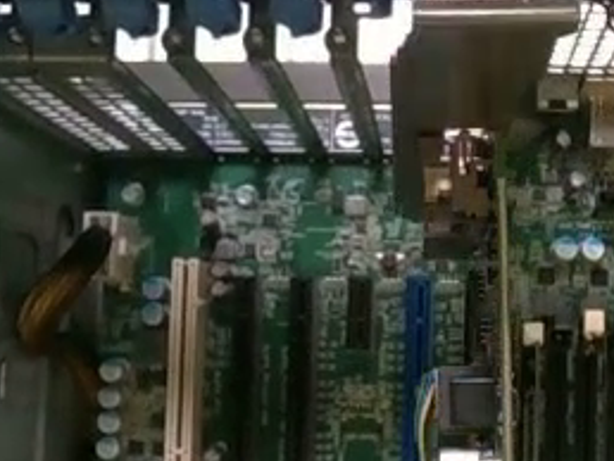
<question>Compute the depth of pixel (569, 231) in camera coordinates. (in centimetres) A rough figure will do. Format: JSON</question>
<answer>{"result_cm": 33}</answer>
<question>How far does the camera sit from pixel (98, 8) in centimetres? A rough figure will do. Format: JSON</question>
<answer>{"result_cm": 24}</answer>
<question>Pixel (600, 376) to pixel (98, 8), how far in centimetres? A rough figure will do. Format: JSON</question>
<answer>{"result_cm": 20}</answer>
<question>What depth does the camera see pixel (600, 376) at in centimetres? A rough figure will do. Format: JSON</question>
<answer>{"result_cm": 31}</answer>
